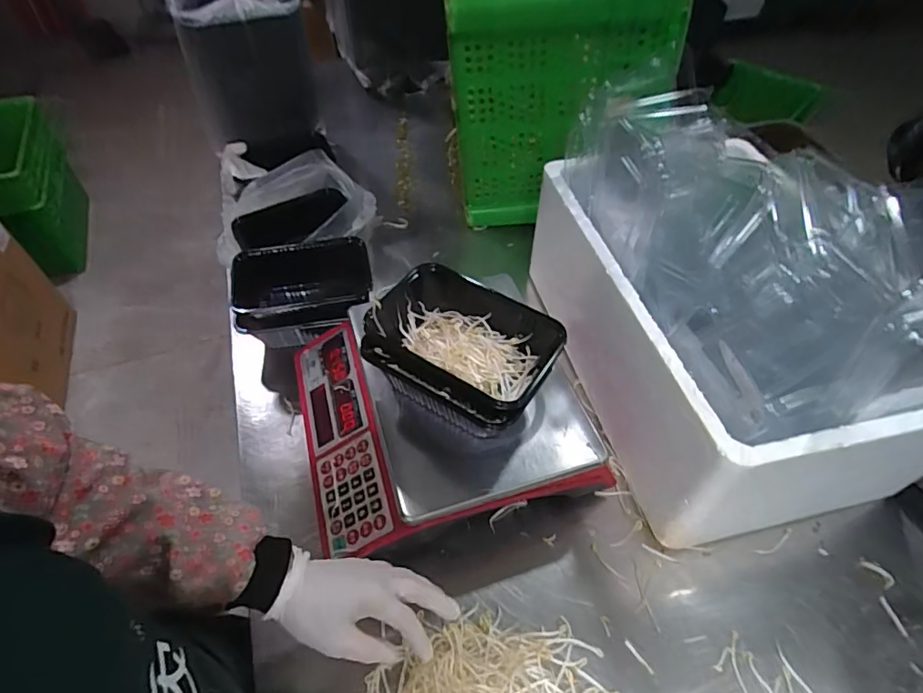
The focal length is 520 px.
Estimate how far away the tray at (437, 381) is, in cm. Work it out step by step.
Edge pixels: (370, 308), (537, 391)
Real size ≈ 19.7 cm
Apparent size = √((537 - 370)² + (391 - 308)²) = 186 px
Distance from the camera = focal length · real size / apparent size = 520 · 19.7 / 186 = 55.1 cm
